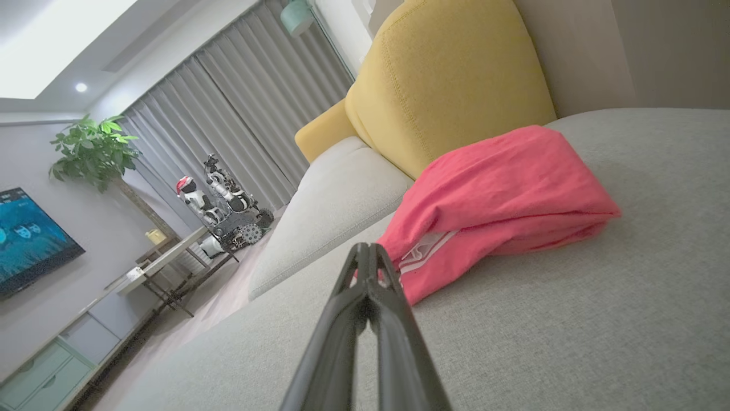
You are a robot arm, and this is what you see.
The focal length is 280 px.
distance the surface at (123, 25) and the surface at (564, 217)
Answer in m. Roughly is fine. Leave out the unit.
3.7
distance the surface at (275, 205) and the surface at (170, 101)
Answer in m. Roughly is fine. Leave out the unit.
1.7
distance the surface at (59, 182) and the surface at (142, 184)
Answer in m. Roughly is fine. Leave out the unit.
1.0
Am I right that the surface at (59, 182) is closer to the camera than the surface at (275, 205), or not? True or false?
True.
